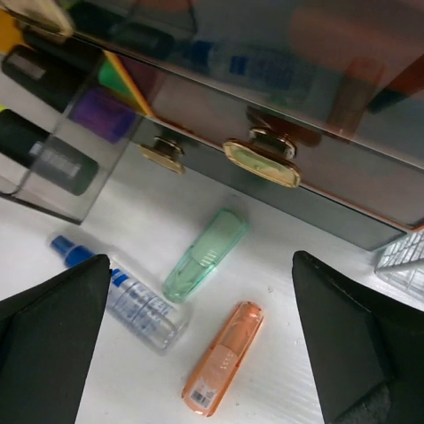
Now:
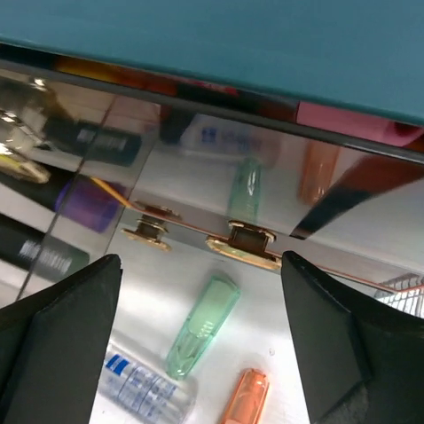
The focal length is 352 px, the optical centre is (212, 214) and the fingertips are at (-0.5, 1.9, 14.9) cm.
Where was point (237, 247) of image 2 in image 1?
[256, 150]
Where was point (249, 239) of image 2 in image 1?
[269, 147]
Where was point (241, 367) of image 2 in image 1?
[238, 299]
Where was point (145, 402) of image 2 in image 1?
[139, 315]
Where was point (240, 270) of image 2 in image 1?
[251, 205]
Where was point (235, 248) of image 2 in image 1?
[253, 155]
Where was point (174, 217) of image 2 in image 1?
[193, 135]
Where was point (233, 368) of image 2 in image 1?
[230, 298]
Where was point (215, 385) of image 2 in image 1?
[211, 311]
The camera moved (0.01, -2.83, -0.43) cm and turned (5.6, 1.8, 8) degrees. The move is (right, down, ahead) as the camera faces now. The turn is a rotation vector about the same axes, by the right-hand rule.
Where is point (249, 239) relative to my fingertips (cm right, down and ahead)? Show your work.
Same point in image 1: (269, 147)
Lens distortion: small
Corrected for the turn = (269, 147) rotated by (-5.6, -1.8, -8) degrees = (250, 176)
Parallax in y = 176 − 239 = -63 px
Pixels from centre = 176 − 214 = -38 px
Depth = (focal length × move down − pixels from centre × move ahead) / parallax = (352 × (-2.83) − (-38) × (-0.43)) / (-63) = (-996.16 − 16.34) / (-63) = -1012.5 / (-63) = 16.1 cm
Right of the camera = (x − centre x) × depth / focal length = (249 − 212) × 16.1 / 352 = 1.7 cm
Down from the camera = (y − centre y) × depth / focal length = (239 − 214) × 16.1 / 352 = 1.1 cm
From the fingertips = (right, down, depth) − fingertips = (1.7, 1.1, 16.1) − (-0.5, 1.9, 14.9) = (2.2, -0.8, 1.2) cm
Would closing now pinch that exact spot? maybe
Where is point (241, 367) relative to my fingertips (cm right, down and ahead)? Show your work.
Same point in image 1: (238, 299)
Lens distortion: small
Corrected for the turn = (238, 299) rotated by (-5.6, -1.8, -8) degrees = (242, 332)
Parallax in y = 332 − 367 = -35 px
Pixels from centre = 332 − 214 = 118 px
Depth = (focal length × move down − pixels from centre × move ahead) / parallax = (352 × (-2.83) − 118 × (-0.43)) / (-35) = (-996.16 − (-50.74)) / (-35) = -945.42 / (-35) = 27.0 cm
Right of the camera = (x − centre x) × depth / focal length = (241 − 212) × 27.0 / 352 = 2.2 cm
Down from the camera = (y − centre y) × depth / focal length = (367 − 214) × 27.0 / 352 = 11.7 cm
From the fingertips = (right, down, depth) − fingertips = (2.2, 11.7, 27.0) − (-0.5, 1.9, 14.9) = (2.7, 9.8, 12.1) cm
Would closing now pinch that exact spot? no
